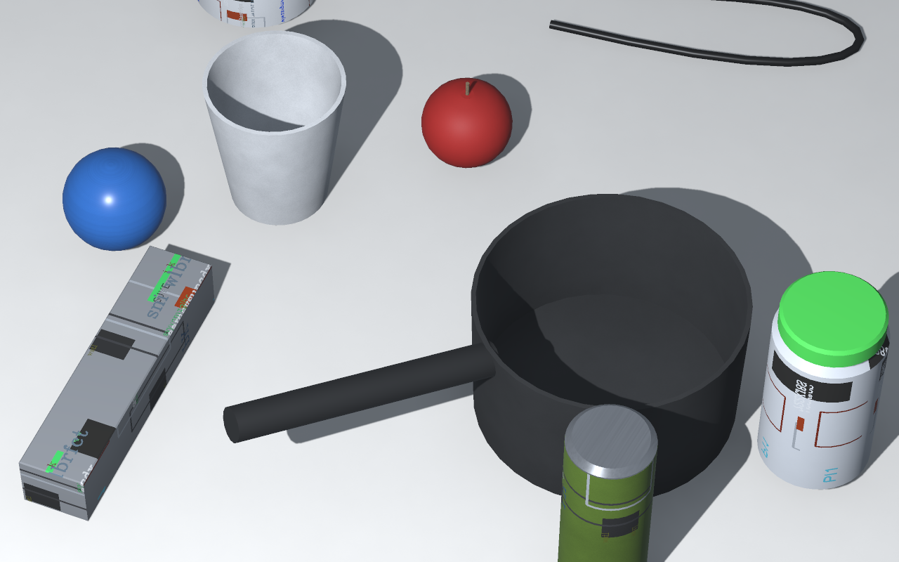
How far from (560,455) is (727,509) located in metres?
0.112

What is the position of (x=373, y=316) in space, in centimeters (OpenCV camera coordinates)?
(-4.9, 2.3, 208.7)

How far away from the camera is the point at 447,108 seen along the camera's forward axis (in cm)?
213.2

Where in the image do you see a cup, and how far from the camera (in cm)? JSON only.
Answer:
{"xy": [274, 101], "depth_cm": 214.2}

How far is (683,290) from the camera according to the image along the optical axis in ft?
6.773

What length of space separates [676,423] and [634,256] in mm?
157

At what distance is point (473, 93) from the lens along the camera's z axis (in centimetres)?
213.6

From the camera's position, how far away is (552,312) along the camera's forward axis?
2084 mm

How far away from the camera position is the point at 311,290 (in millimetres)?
2100

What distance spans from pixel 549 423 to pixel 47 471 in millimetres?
302

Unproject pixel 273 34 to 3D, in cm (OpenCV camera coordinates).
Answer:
(-11.3, -15.8, 210.5)

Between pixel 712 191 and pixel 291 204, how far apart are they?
10.97 inches

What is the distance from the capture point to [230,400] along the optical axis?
6.702 feet

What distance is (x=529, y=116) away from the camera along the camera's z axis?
219.9cm

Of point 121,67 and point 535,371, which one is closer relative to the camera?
point 535,371

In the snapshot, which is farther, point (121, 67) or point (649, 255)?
point (121, 67)

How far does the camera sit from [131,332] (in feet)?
6.650

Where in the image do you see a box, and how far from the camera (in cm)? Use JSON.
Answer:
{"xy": [117, 383], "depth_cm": 200.1}
